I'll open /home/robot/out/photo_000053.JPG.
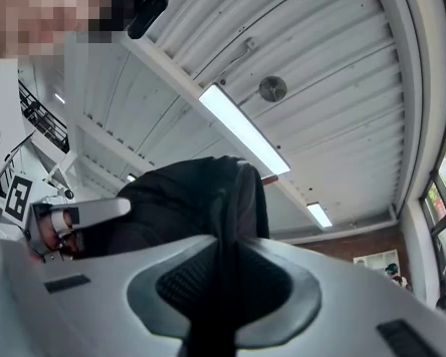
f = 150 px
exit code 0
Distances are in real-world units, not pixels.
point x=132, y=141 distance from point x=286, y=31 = 2.79 m.
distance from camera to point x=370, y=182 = 1.97 m.
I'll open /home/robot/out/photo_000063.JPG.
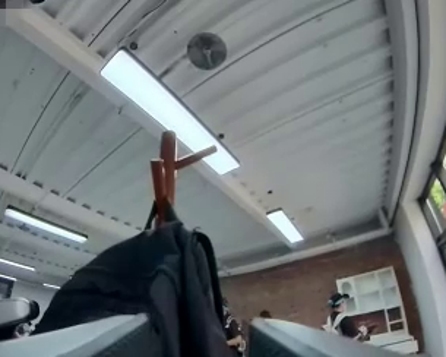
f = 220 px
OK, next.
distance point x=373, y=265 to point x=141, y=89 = 4.49 m.
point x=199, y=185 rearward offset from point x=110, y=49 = 1.34 m.
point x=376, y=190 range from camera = 3.08 m.
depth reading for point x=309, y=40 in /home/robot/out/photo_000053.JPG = 0.81 m.
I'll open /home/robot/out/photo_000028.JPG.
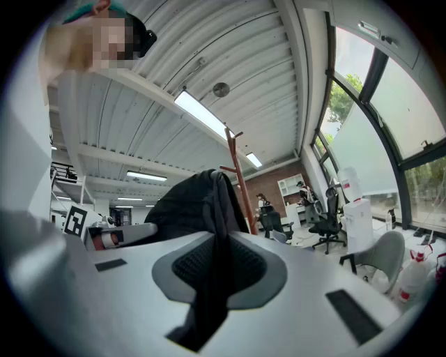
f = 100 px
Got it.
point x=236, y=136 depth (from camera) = 0.64 m.
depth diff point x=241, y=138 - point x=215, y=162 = -1.08 m.
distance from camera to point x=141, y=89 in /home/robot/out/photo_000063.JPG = 1.20 m.
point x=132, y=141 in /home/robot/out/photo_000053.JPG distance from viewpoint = 2.48 m.
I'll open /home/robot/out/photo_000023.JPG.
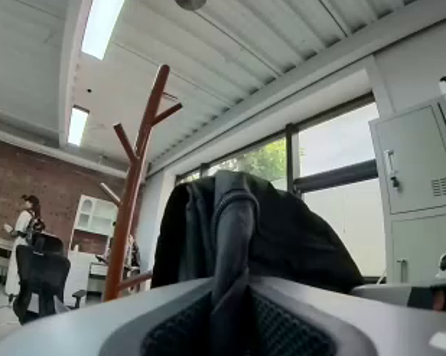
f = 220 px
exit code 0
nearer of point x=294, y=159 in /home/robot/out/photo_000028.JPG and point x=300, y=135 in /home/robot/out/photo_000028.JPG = Point x=300, y=135 in /home/robot/out/photo_000028.JPG.
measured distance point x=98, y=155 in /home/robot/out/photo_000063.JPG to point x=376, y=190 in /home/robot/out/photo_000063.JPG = 3.81 m.
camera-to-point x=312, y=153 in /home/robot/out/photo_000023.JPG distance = 2.08 m.
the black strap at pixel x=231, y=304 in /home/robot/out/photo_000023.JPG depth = 0.09 m.
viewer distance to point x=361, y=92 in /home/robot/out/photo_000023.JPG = 1.70 m.
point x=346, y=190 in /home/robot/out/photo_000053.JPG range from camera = 2.24 m.
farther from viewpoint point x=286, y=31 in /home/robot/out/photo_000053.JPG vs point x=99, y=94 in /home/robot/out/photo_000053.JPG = Point x=99, y=94 in /home/robot/out/photo_000053.JPG.
